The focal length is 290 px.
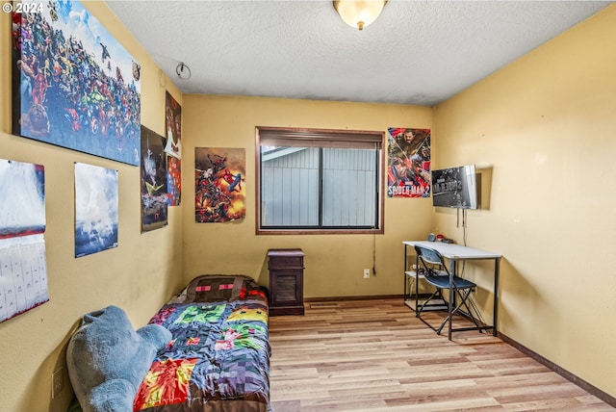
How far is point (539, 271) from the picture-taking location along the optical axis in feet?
7.96

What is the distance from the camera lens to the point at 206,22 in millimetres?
2098

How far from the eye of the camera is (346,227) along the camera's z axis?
402 cm

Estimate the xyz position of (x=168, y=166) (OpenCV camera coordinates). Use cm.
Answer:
(-150, -43, 307)

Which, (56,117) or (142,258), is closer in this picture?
(56,117)

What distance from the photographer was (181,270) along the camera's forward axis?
140 inches

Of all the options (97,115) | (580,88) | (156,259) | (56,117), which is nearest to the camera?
(56,117)

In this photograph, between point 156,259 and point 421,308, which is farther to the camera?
point 421,308

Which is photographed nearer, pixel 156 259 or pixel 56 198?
pixel 56 198

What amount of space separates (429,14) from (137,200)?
2604 millimetres

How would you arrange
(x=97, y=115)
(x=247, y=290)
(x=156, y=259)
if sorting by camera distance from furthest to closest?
1. (x=247, y=290)
2. (x=156, y=259)
3. (x=97, y=115)

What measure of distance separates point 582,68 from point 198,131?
3.70m

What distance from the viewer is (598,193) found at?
200cm

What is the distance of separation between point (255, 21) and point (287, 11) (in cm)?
27

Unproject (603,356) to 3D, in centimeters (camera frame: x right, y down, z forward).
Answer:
(203, 104, 196)

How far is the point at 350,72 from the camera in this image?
291 centimetres

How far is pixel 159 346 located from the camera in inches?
79.4

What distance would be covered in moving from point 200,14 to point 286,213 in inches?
97.3

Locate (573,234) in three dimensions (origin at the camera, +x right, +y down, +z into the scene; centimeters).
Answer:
(201, 22, 216)

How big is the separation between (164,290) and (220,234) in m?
0.92

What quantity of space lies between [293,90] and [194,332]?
2.73 meters

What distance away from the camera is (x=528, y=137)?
8.37 feet

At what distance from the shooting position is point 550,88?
2.36 meters
